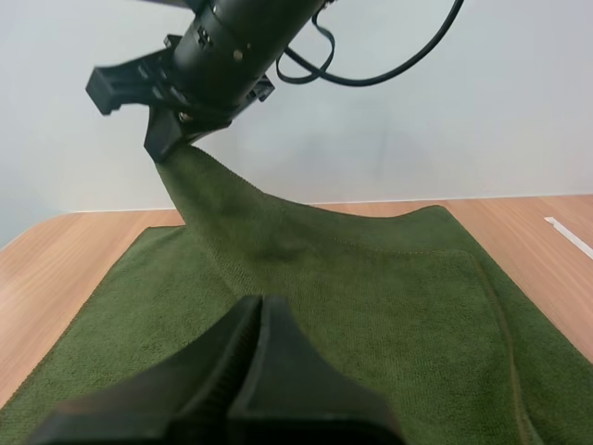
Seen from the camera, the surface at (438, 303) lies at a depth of 314 mm.
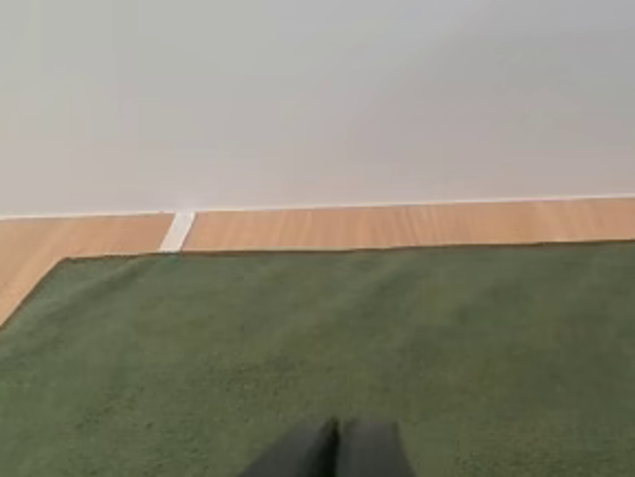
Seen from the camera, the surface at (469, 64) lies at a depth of 449 mm.
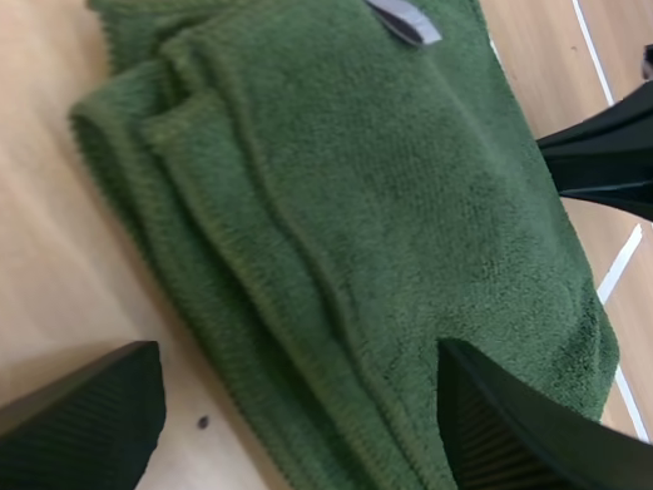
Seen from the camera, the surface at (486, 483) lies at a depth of 84 mm.
